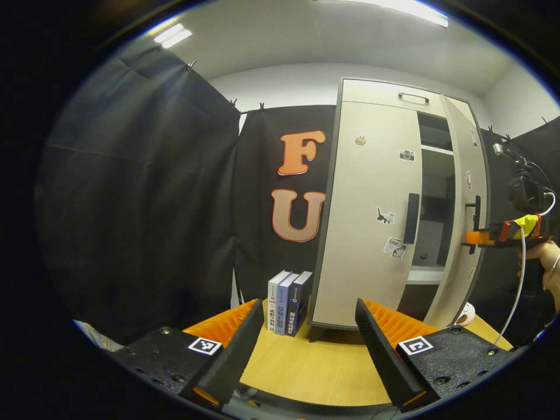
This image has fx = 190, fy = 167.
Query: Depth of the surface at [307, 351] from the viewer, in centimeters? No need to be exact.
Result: 46
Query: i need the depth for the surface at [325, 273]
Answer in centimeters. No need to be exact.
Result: 49
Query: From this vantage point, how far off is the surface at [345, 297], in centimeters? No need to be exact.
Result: 47
